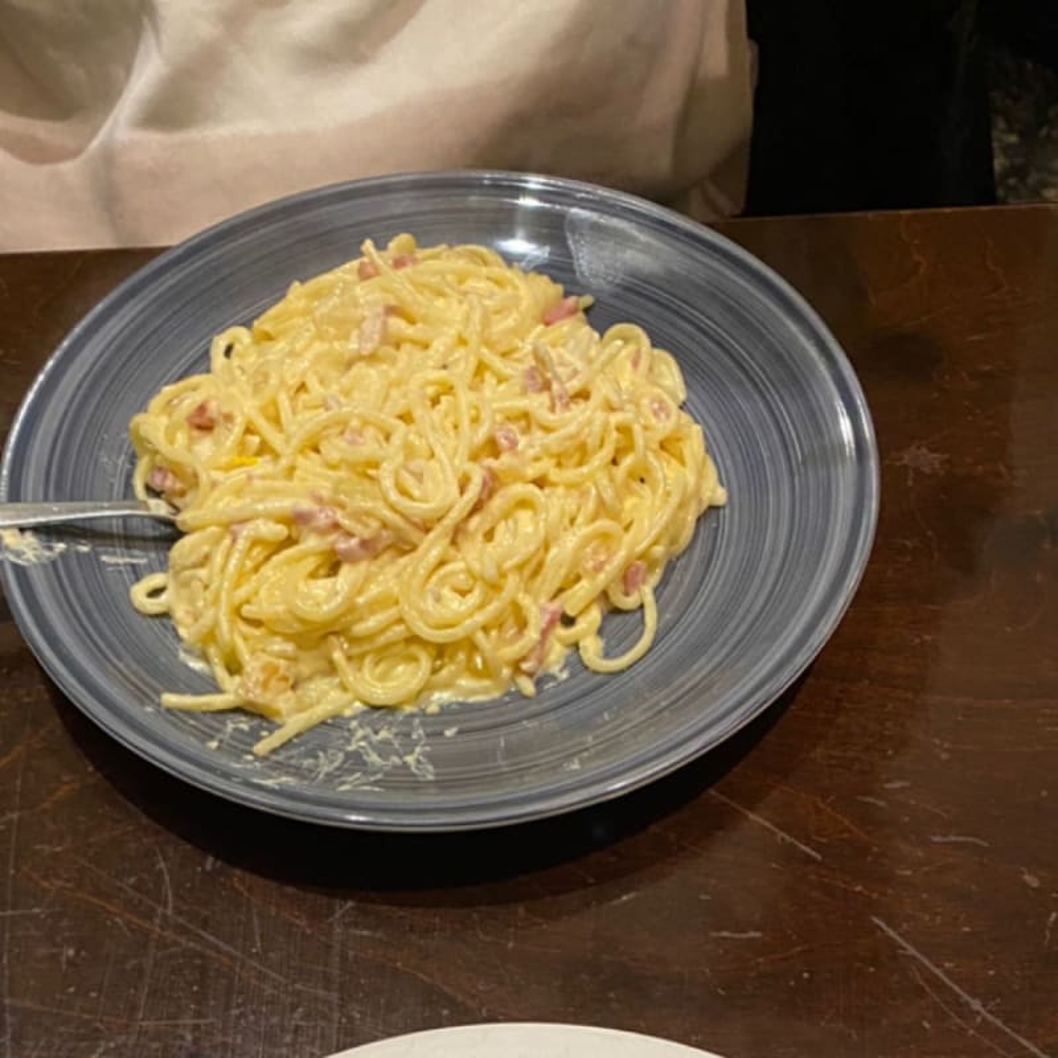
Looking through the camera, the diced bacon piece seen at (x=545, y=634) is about 59 cm away.
